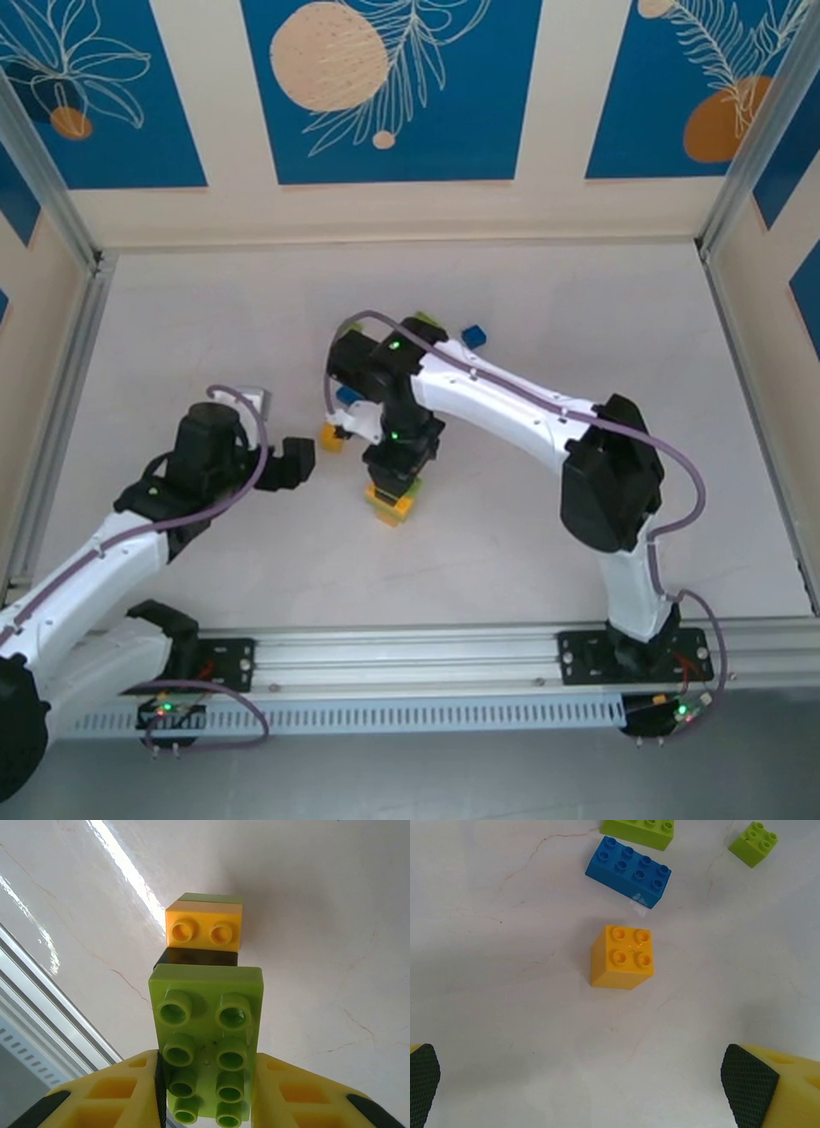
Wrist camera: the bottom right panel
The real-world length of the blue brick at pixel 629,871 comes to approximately 6 centimeters.
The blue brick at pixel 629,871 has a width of 4 centimeters.
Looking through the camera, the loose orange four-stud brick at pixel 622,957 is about 19 centimeters away.
